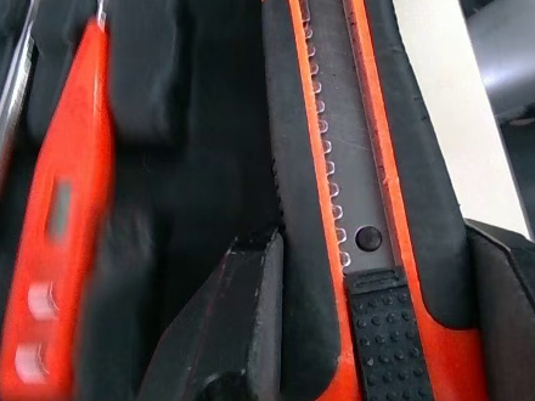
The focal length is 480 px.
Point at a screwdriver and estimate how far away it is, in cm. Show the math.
Location: (68, 204)
Edge pixels: (32, 187), (109, 201)
Size in the image = sqrt((109 - 32)**2 + (201 - 187)**2) = 78 px
Actual size ~ 1.9 cm
Distance from the camera = focal length * actual size / size in the image = 480 * 1.9 / 78 = 11.7 cm
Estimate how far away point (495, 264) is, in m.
0.08
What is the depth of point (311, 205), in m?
0.10
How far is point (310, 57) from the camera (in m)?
0.12
